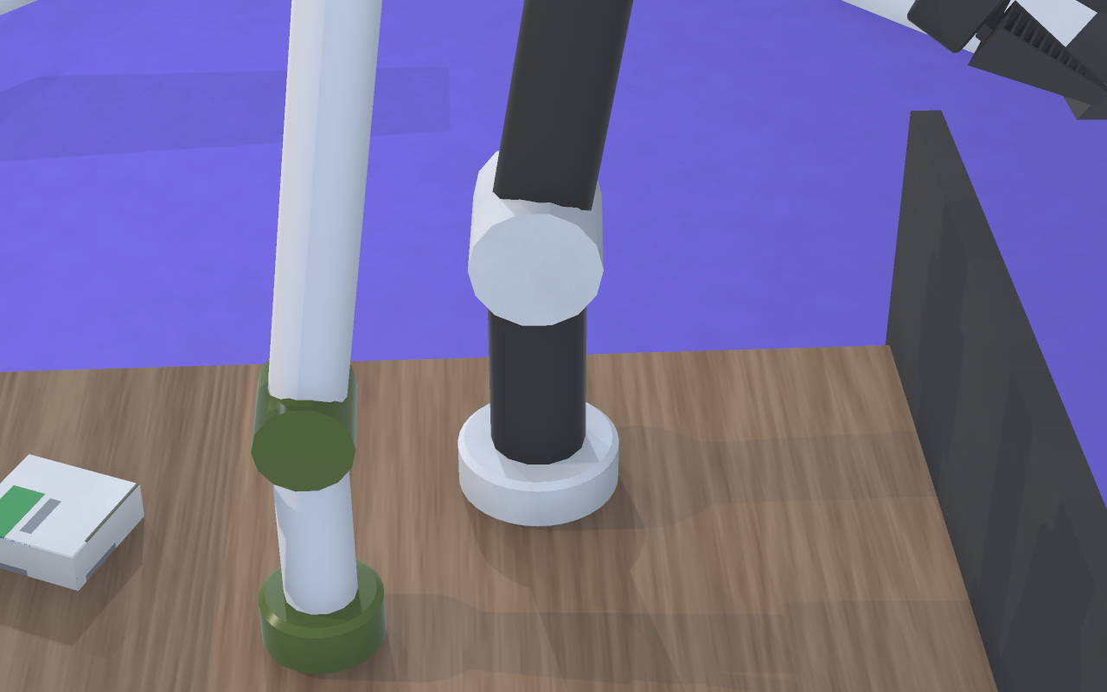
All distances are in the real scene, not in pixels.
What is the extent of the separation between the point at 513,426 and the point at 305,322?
0.790ft

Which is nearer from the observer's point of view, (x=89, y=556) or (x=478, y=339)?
(x=89, y=556)

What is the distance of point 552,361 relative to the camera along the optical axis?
1.23 metres

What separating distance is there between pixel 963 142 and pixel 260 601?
213.9 centimetres

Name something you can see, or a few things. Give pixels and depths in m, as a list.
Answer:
- box (63, 520): 1.248 m

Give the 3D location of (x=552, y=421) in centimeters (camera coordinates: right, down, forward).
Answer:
(-0.1, 4.6, 125.9)

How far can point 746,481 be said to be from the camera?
131.9 centimetres

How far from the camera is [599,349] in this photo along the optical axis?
268.7cm

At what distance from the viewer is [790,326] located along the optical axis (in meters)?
2.73

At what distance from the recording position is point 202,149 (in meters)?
3.11

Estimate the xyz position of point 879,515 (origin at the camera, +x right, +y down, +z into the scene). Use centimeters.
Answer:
(20.1, 10.5, 129.1)

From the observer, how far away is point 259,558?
126.0cm

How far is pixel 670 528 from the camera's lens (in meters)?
1.28

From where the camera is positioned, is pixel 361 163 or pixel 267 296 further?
pixel 267 296

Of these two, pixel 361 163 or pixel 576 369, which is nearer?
pixel 361 163

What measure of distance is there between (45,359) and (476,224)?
5.262ft

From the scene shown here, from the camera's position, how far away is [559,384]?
1246 millimetres

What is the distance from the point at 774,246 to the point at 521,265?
1.74m
